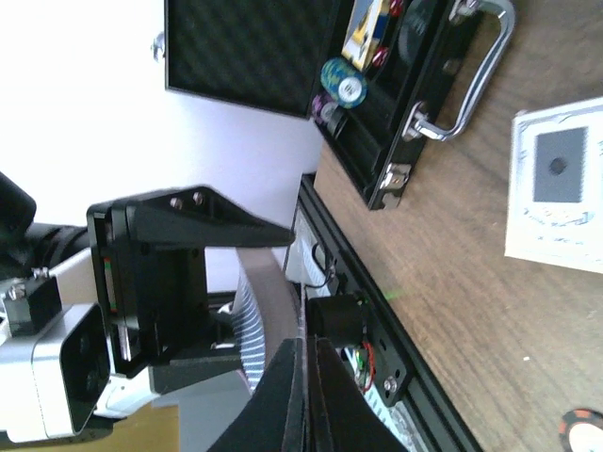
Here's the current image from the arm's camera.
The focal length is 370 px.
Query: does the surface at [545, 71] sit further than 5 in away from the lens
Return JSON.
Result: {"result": true}
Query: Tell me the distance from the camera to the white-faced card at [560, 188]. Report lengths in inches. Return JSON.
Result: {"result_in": 7.9}
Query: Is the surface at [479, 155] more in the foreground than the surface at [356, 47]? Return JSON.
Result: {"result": true}
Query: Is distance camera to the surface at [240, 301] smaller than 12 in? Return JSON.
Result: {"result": true}
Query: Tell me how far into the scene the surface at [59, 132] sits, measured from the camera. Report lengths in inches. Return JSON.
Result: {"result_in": 20.4}
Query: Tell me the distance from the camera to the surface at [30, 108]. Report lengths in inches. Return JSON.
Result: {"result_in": 19.4}
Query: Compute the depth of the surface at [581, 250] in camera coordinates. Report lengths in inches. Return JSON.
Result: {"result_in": 7.6}
